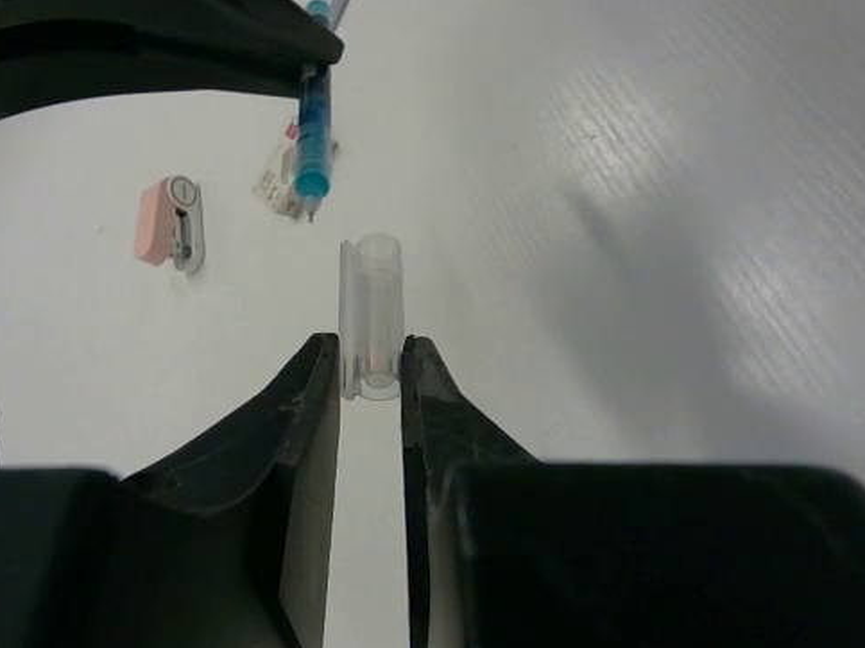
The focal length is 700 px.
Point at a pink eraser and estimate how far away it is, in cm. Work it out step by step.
Position in the image: (154, 213)
Opposite edges: (152, 264), (157, 183)
Apparent size = √((157 − 152)² + (264 − 183)²) = 81 px
True size ≈ 5.7 cm
Distance = focal length × true size / apparent size = 700 × 5.7 / 81 = 49.3 cm
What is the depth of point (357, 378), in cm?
14.9
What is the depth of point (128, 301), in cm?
52.7
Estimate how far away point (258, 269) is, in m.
0.445
